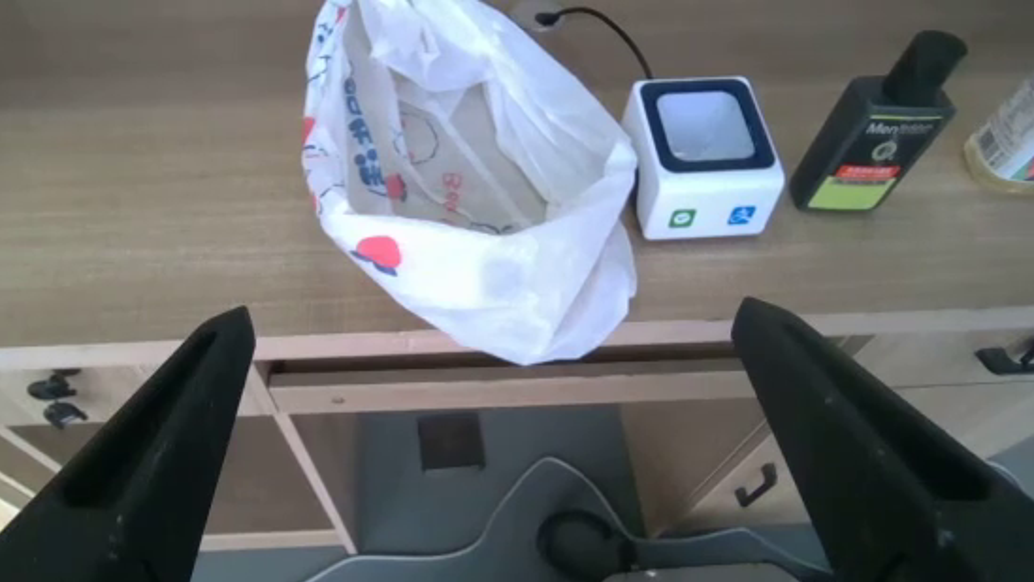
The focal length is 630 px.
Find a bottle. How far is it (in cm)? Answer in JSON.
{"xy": [891, 113], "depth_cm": 41.7}
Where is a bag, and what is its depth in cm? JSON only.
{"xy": [468, 153], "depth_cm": 53.5}
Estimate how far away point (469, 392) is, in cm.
54.8
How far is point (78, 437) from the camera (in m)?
0.713
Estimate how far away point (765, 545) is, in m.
1.062
